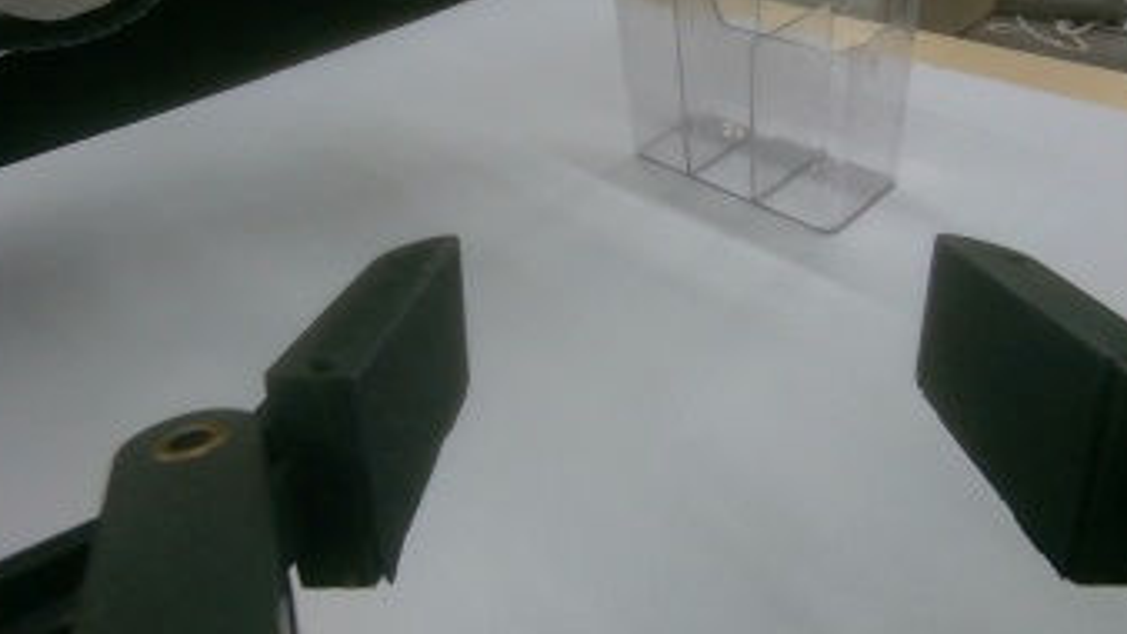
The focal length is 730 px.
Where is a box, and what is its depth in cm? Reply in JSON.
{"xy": [765, 85], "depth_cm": 30.1}
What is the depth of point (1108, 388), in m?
0.067
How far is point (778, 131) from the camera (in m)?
0.310
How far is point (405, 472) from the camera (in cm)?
7.5
